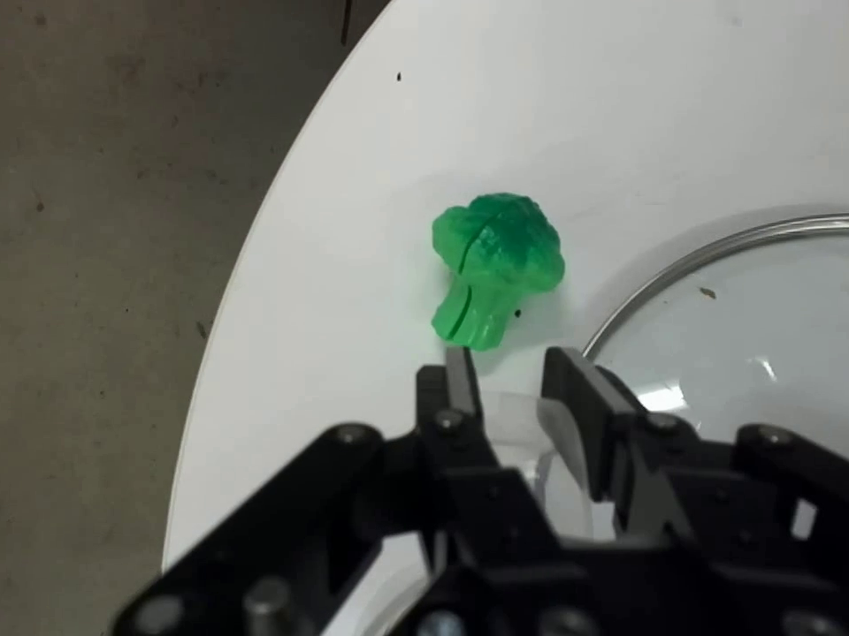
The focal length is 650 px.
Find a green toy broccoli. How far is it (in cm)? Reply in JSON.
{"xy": [500, 252], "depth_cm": 23.3}
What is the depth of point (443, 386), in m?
0.148
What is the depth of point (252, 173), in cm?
105.9
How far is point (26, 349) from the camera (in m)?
1.081
